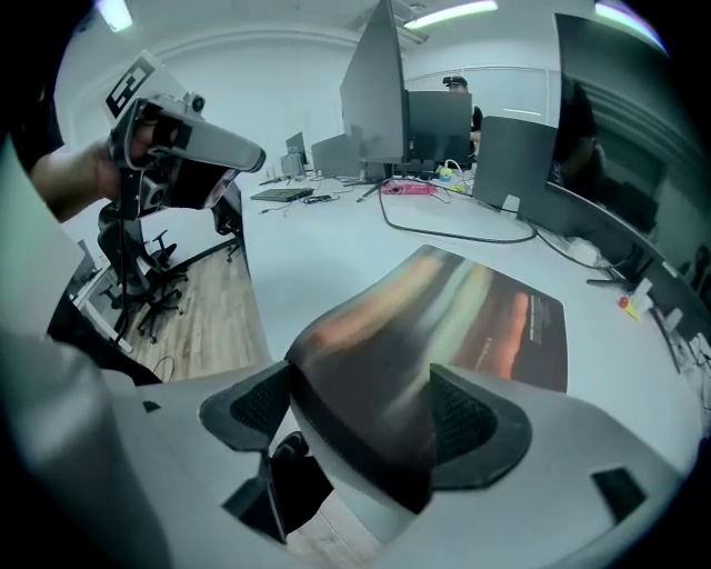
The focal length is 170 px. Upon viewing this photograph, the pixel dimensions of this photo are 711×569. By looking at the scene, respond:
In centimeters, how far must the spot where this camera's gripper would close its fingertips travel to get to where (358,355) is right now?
1.0

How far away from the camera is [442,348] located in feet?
0.370

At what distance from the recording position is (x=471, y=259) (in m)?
0.205

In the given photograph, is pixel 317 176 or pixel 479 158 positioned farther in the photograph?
pixel 317 176

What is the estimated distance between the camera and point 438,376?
70 mm

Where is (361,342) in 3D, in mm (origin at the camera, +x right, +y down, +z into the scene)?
(2, 46, 122)

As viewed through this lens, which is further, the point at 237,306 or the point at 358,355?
the point at 237,306

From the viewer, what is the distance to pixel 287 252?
252mm

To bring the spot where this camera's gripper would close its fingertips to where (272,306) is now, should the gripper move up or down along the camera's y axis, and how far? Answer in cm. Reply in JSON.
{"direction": "up", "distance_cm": 2.7}

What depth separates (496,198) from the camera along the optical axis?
355mm

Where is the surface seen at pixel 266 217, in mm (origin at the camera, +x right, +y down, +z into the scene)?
(-268, -188, 431)

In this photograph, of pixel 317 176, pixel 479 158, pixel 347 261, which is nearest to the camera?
pixel 347 261

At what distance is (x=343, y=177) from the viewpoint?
2.953 ft

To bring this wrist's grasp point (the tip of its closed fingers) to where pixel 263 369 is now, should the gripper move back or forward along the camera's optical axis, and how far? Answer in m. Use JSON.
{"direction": "back", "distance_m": 0.038}

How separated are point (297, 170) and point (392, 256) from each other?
4.600 ft

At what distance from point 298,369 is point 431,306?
0.409ft

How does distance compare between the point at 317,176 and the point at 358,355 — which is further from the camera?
the point at 317,176

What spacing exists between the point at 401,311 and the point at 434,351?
0.045 metres

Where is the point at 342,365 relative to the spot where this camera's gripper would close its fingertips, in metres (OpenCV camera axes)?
(-0.004, 0.004, 0.002)

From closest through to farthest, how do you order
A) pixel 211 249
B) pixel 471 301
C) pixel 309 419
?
pixel 309 419, pixel 471 301, pixel 211 249

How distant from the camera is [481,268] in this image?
0.596 ft

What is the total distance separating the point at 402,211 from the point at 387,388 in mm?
366

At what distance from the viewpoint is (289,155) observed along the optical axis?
1.052m

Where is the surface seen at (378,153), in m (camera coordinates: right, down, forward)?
(0.050, -0.329, 0.368)

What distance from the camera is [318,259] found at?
0.228 metres

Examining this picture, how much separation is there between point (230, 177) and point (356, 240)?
0.622 ft

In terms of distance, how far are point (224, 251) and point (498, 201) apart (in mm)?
2887
